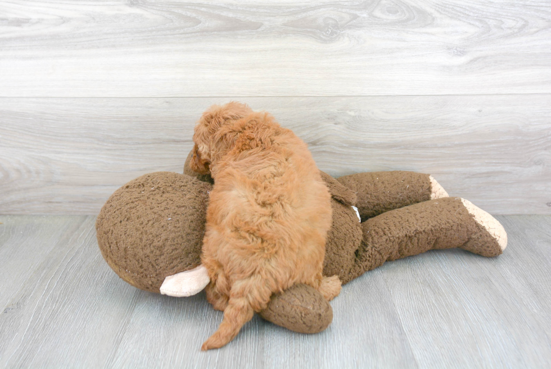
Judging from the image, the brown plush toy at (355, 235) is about 606 mm long.
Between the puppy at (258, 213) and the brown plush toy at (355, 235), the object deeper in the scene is the brown plush toy.
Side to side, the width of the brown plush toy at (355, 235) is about 235 mm.
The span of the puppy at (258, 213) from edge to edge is 164 mm.
